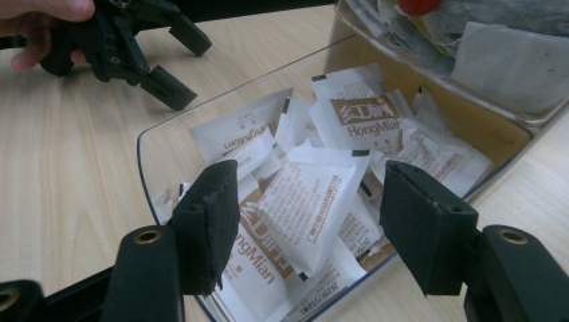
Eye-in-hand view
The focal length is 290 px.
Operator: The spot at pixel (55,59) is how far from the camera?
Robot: about 26.9 cm
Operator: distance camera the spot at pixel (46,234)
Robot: about 17.8 cm
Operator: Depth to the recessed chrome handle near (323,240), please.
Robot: not visible
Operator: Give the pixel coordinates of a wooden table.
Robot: (66,181)
